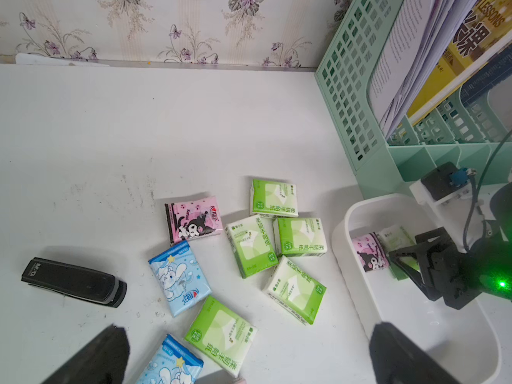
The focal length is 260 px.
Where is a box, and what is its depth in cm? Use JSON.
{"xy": [298, 233], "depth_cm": 38.8}
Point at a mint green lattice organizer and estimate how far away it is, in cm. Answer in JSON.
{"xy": [379, 169], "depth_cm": 44.2}
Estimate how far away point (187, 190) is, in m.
0.410
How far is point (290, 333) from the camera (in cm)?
35.3
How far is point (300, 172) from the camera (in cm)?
47.6
